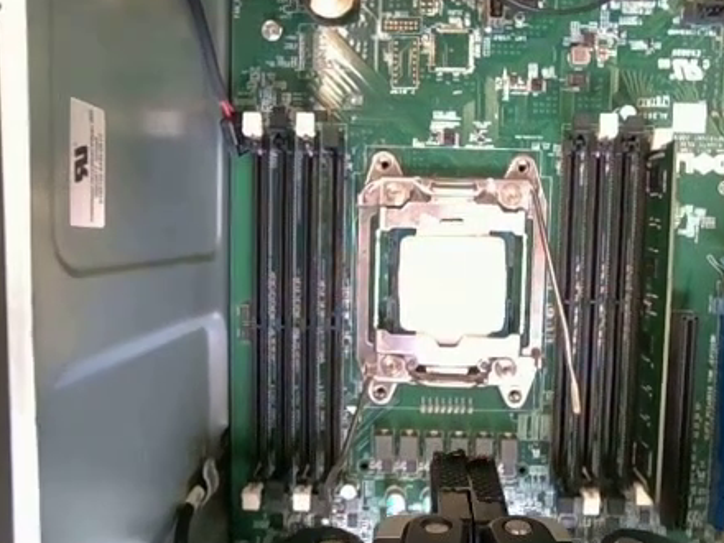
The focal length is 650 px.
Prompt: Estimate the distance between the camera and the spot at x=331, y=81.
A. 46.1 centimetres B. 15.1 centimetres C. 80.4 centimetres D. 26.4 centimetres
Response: D. 26.4 centimetres

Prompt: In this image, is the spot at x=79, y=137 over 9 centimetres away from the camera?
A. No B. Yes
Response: B. Yes

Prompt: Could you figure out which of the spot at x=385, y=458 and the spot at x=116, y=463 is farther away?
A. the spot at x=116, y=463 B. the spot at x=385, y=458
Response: B. the spot at x=385, y=458

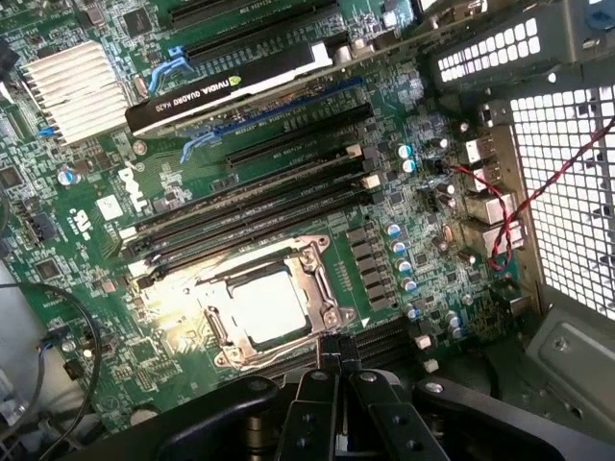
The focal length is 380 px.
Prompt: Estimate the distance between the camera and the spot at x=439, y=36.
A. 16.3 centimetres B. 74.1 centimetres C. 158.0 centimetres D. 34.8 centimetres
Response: A. 16.3 centimetres

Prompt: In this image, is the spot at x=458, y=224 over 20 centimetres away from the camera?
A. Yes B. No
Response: A. Yes

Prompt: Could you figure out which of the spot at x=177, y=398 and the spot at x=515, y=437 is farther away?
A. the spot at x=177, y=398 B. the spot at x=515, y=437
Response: A. the spot at x=177, y=398

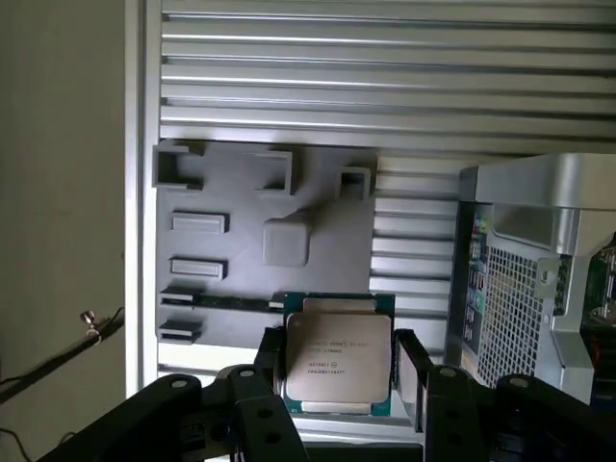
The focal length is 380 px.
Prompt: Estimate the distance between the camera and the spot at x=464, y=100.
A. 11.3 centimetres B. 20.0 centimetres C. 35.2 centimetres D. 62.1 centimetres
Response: C. 35.2 centimetres

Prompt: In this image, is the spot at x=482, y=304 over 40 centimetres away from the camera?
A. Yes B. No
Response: B. No

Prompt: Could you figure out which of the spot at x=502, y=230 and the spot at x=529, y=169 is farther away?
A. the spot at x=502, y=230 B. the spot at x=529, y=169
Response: A. the spot at x=502, y=230

